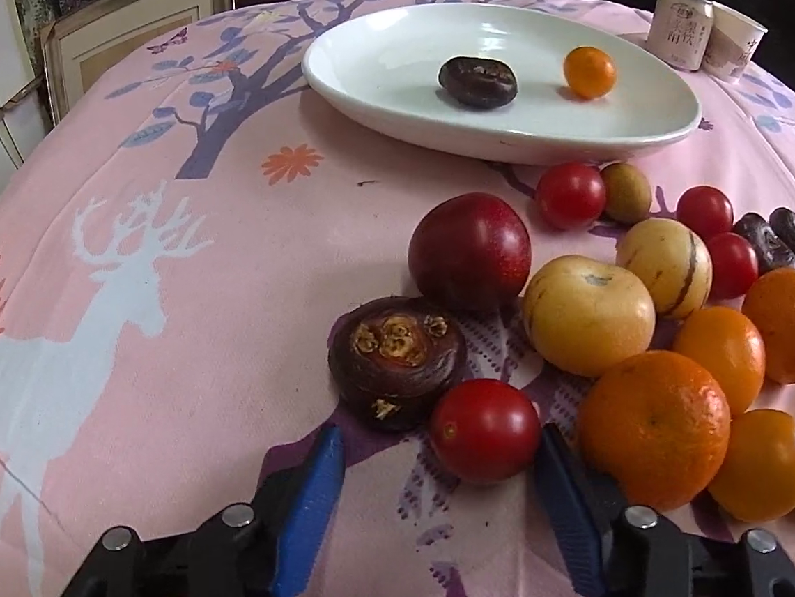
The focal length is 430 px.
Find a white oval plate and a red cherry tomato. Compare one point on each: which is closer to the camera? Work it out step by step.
White oval plate: pixel (374, 56), depth ≈ 26.2 cm
Red cherry tomato: pixel (485, 429), depth ≈ 10.3 cm
Depths: 10.3 < 26.2
Answer: red cherry tomato
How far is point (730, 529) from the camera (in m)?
0.107
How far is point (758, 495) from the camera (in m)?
0.092
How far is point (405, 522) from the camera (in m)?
0.113
